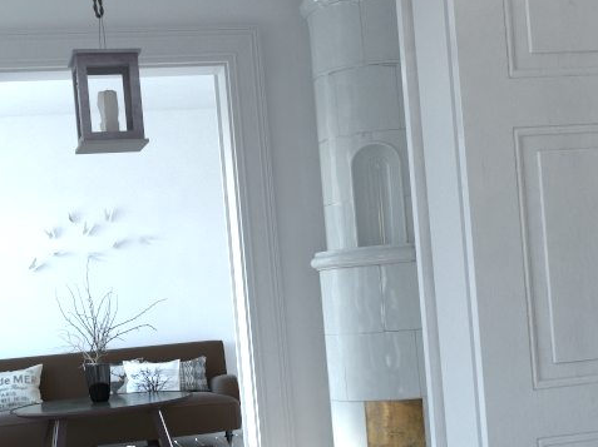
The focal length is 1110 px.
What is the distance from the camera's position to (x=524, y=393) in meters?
2.52

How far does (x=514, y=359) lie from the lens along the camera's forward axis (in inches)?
99.4

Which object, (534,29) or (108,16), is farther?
(108,16)

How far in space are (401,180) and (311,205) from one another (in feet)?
2.16

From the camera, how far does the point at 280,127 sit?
223 inches

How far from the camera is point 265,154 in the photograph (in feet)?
18.3

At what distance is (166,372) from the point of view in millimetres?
8818

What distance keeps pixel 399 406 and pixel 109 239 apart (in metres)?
4.82

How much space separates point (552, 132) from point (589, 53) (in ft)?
0.70

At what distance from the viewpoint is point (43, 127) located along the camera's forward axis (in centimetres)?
933

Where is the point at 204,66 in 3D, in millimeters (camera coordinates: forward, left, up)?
(5608, 464, 770)

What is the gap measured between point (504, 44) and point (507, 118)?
0.17m

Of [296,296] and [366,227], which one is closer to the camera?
[366,227]

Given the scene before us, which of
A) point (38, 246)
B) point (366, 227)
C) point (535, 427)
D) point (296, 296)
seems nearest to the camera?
point (535, 427)

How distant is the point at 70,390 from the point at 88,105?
5.52m

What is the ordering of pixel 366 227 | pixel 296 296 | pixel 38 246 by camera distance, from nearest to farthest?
pixel 366 227, pixel 296 296, pixel 38 246

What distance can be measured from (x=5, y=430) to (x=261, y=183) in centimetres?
366

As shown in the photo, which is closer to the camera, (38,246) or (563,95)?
(563,95)

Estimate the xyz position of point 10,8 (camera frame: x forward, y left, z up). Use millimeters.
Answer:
(5423, 1368, 1016)

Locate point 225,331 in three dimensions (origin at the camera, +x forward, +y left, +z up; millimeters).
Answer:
(9520, 636, -927)

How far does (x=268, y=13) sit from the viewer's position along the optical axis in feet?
18.7

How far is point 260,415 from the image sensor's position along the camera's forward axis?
18.0 feet

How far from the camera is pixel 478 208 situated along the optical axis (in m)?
2.54
